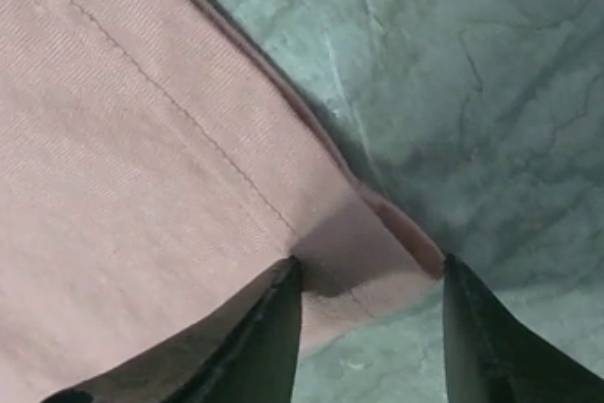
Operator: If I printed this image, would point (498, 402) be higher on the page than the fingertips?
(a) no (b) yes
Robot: (a) no
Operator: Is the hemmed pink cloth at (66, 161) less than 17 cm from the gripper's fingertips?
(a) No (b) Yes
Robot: (b) Yes
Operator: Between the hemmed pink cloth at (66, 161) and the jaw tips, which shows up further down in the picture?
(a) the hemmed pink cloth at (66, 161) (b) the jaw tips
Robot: (b) the jaw tips
